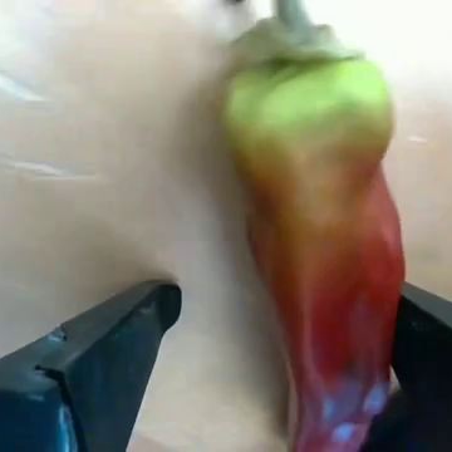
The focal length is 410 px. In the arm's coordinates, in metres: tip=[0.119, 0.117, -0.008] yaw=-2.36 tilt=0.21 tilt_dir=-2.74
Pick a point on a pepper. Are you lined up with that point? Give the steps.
Pepper: pixel (324, 226)
Going straight down, the gripper lands at: (277, 297)
Error right in the picture ≈ 0.003 m
Error up in the picture ≈ 0.029 m
Picture right, in the arm's axes = (cos(yaw), sin(yaw)) = (cos(-2.36), sin(-2.36)) = (-0.710, -0.704)
Picture up, in the arm's axes = (-sin(yaw), cos(yaw)) = (0.704, -0.710)
Move = error right × picture right + error up × picture up = 0.003 × (-0.710, -0.704) + 0.029 × (0.704, -0.710) = (0.018, -0.023) m
Goal = tip + move = (0.119, 0.117) + (0.018, -0.023) = (0.137, 0.094) m
Distance to move = √(0.018² + (-0.023)²) = 0.029 m
Lined up (within 0.02 m)? 0.029 ≥ 0.02, so no
